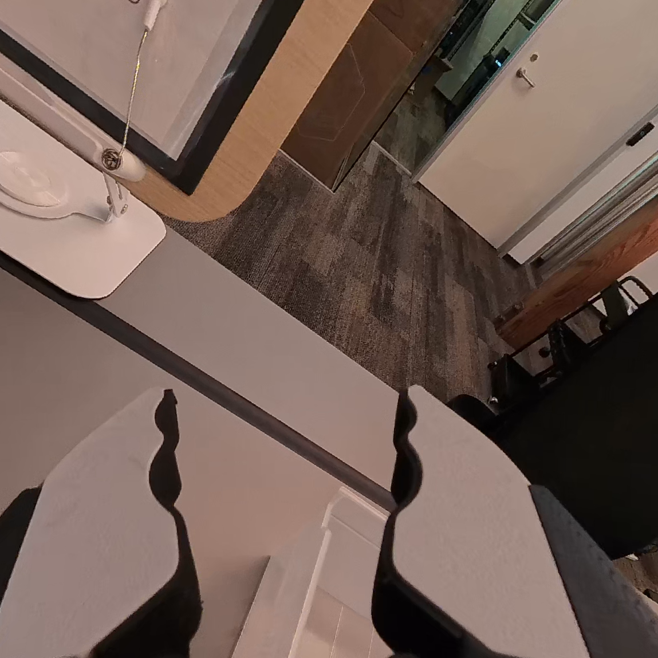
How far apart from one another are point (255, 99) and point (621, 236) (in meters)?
2.809

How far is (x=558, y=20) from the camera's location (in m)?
3.371

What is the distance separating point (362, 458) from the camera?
0.473 meters

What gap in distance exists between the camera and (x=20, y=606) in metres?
0.058

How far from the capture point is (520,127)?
3698 millimetres

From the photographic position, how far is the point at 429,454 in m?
0.097

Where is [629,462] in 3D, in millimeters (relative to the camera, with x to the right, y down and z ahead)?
(503, 234, 795)

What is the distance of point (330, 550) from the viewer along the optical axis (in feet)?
1.032

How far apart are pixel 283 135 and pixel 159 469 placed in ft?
0.890

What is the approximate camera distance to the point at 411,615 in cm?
6.3

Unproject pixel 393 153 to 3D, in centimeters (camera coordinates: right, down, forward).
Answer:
(48.6, -134.3, 410.3)

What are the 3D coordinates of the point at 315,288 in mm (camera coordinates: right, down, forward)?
(-69, -148, 2054)

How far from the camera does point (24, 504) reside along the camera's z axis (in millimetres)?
77

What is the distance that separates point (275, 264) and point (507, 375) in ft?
4.402

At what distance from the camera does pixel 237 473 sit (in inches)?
14.45
